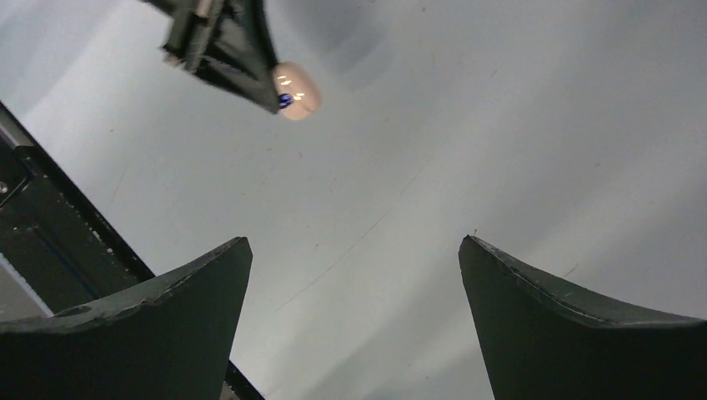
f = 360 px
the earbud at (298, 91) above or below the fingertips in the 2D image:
above
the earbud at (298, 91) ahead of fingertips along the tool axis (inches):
7.9
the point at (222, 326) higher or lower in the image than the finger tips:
lower
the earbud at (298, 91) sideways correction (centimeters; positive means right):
-5.3
